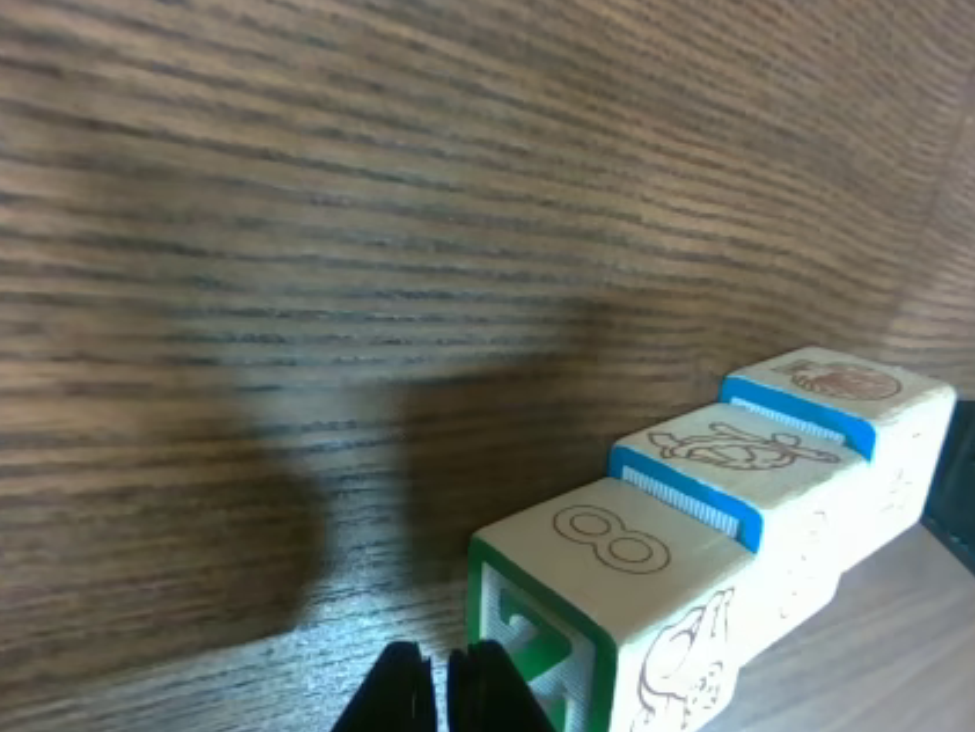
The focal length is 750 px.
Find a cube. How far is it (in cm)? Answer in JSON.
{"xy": [605, 577], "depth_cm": 10.0}
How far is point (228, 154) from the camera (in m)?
0.074
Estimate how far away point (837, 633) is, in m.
0.231
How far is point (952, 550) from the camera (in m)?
0.146
